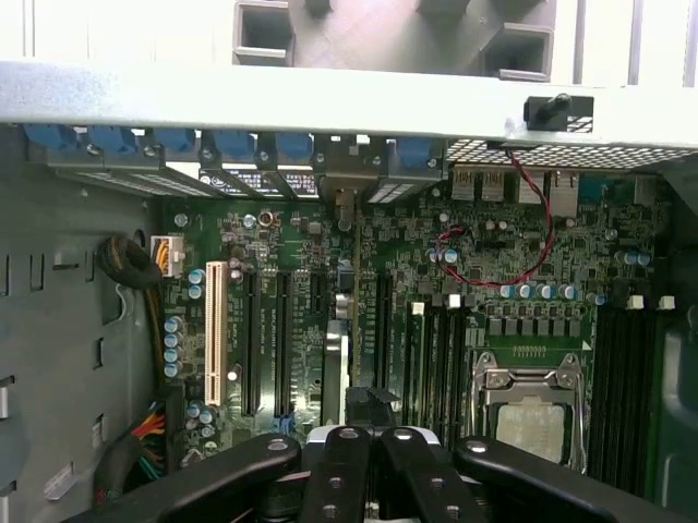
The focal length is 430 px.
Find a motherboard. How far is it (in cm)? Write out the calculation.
Location: (493, 359)
Endpoints: (166, 316), (597, 321)
Size in pixels = sqrt((597 - 166)^2 + (321 - 316)^2) = 431 px
Physical size ≈ 27.4 cm
Distance from the camera = focal length * physical size / size in pixels = 430 * 27.4 / 431 = 27.3 cm
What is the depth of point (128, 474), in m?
0.213
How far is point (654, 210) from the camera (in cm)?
27.4
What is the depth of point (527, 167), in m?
0.232
